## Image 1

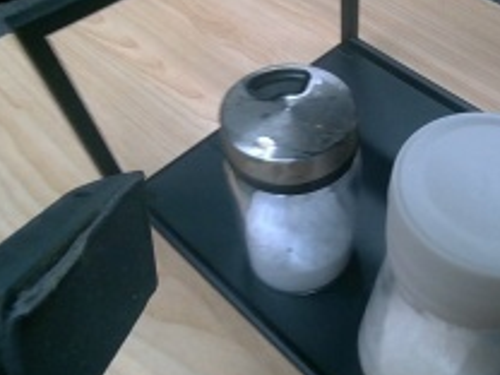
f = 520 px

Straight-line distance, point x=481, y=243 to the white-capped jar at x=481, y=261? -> The vector from point x=481, y=243 to the white-capped jar at x=481, y=261 has a length of 4 mm.
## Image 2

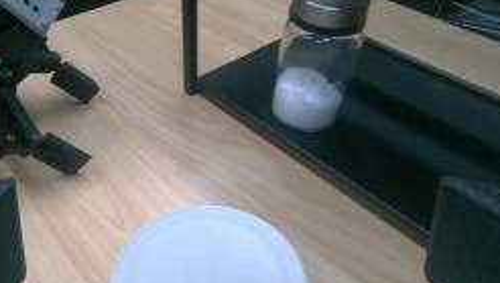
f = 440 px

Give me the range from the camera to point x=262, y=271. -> Point x=262, y=271 sits 119 mm from the camera.
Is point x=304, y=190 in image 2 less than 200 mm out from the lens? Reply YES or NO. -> NO
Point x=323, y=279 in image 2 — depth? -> The distance between the camera and point x=323, y=279 in image 2 comes out to 278 mm.
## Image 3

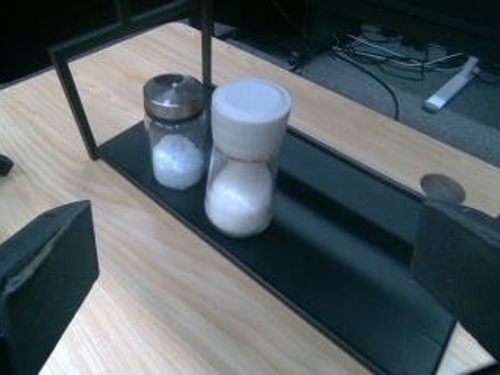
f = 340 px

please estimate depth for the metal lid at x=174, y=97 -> The metal lid at x=174, y=97 sits 283 mm from the camera.
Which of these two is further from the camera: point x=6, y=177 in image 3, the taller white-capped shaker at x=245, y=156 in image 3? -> Between point x=6, y=177 in image 3 and the taller white-capped shaker at x=245, y=156 in image 3, the more distant from the lens is point x=6, y=177 in image 3.
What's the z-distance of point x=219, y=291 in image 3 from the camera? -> Point x=219, y=291 in image 3 appears at a camera distance of 293 mm.
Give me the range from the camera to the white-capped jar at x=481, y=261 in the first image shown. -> The z-distance from the camera to the white-capped jar at x=481, y=261 in the first image shown is 119 mm.
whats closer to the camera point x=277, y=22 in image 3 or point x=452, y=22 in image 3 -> In the depth comparison of point x=277, y=22 in image 3 and point x=452, y=22 in image 3, the closer one is point x=452, y=22 in image 3.
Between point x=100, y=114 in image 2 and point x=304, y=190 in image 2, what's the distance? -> From point x=100, y=114 in image 2 to point x=304, y=190 in image 2 it is 187 mm.
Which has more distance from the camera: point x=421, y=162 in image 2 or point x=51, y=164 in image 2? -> From the camera's viewpoint, the farther of point x=51, y=164 in image 2 and point x=421, y=162 in image 2 is point x=421, y=162 in image 2.
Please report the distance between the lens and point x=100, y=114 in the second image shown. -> Measured from the camera, point x=100, y=114 in the second image shown is 381 mm away.
